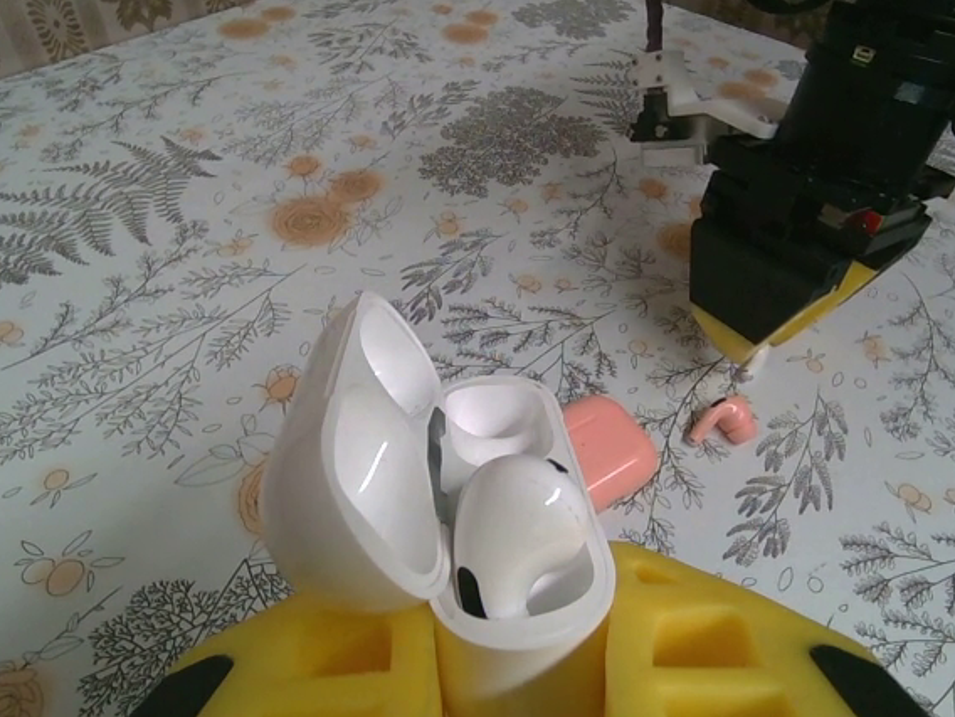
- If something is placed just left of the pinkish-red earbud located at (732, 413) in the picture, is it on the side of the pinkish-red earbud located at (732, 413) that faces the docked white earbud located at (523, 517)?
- Yes
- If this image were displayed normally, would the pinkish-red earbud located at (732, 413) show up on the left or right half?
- Right
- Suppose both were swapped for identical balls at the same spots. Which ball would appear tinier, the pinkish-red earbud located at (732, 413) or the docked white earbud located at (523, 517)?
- The pinkish-red earbud
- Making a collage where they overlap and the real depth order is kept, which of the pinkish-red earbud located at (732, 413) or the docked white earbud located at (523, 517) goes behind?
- The pinkish-red earbud
